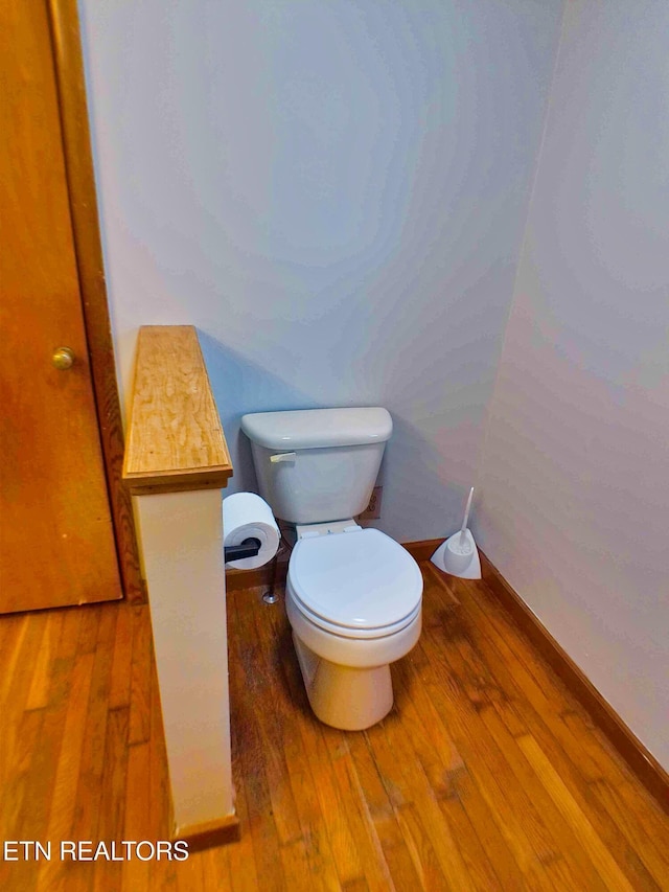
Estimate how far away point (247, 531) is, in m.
1.210
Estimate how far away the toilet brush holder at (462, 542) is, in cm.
202.3
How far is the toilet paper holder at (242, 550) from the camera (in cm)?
119.2
